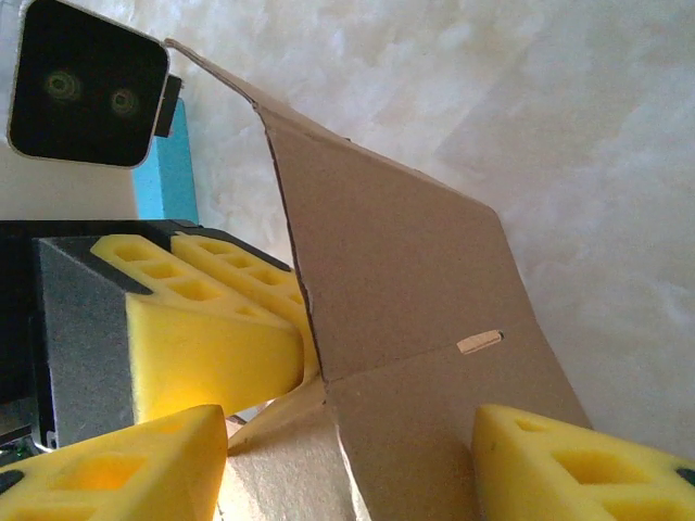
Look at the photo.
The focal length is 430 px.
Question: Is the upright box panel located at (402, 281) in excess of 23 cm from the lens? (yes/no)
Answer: no

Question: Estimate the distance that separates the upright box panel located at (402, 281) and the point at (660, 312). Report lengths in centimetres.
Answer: 13 cm

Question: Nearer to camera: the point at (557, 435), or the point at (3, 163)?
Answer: the point at (557, 435)

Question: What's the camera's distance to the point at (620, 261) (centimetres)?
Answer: 17 cm

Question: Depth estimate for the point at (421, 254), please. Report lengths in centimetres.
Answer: 11 cm

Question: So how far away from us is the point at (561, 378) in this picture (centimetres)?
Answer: 18 cm

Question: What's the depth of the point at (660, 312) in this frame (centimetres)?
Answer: 16 cm

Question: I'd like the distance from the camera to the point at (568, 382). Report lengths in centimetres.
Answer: 18 cm

